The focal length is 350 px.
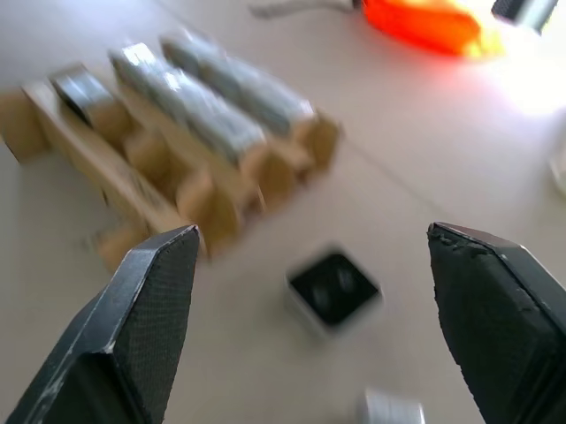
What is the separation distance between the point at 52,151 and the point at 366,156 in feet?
0.76

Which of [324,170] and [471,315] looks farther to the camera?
[324,170]

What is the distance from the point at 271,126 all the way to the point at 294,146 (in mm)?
19

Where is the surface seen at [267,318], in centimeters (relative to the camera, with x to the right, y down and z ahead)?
(-0.6, 5.5, 18.1)

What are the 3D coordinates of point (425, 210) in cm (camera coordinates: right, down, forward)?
(10.0, 0.0, 23.9)

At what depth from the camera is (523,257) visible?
0.07 m

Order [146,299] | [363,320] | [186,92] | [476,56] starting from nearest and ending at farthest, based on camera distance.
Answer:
1. [146,299]
2. [363,320]
3. [186,92]
4. [476,56]

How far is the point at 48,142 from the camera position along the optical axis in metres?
0.24

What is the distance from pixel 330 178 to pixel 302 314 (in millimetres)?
112

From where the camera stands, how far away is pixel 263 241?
21.3 centimetres

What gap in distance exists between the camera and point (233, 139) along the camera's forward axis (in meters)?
0.20

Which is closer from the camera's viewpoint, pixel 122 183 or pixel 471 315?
pixel 471 315

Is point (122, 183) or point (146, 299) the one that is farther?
point (122, 183)

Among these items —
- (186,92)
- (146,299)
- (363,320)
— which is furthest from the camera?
(186,92)

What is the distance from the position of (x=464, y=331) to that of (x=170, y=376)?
0.07 meters

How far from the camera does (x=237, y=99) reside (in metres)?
0.23

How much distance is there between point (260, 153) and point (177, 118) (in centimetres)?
5.7

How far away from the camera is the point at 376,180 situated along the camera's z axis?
0.838 feet

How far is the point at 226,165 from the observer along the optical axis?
8.00 inches

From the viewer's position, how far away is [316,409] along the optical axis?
5.99 inches

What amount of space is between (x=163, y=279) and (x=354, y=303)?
11.9 centimetres

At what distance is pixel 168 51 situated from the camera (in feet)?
0.89

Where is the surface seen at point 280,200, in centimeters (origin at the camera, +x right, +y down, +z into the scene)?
(0.1, -0.7, 23.5)
